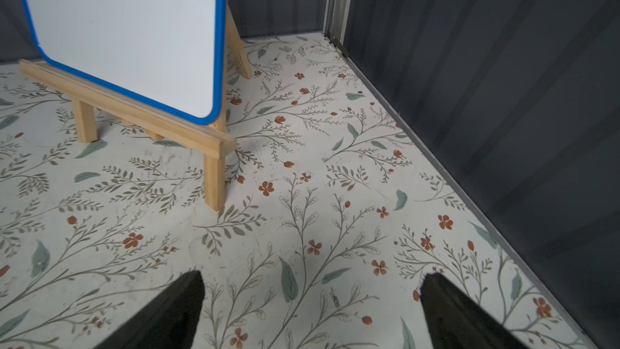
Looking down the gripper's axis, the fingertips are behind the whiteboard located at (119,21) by 5.7 in.
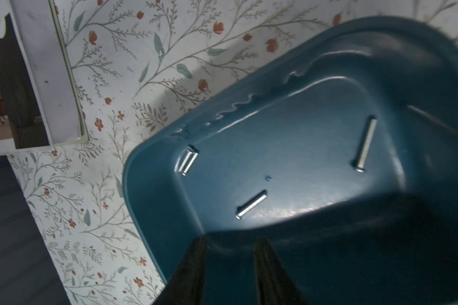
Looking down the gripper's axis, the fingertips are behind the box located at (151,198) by 3.1 in.
